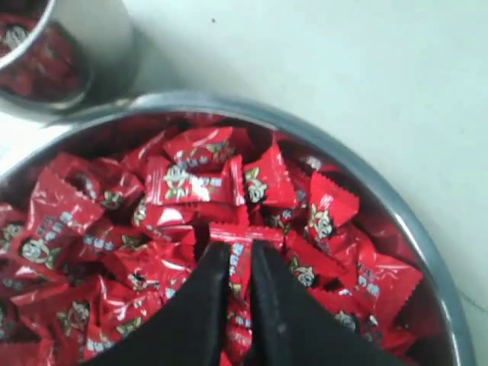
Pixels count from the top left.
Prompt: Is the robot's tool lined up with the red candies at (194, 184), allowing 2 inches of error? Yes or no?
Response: yes

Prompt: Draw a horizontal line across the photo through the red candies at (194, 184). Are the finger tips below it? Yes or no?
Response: yes

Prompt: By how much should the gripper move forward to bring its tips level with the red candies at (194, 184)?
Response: 1.8 inches

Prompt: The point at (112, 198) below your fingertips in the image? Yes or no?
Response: no

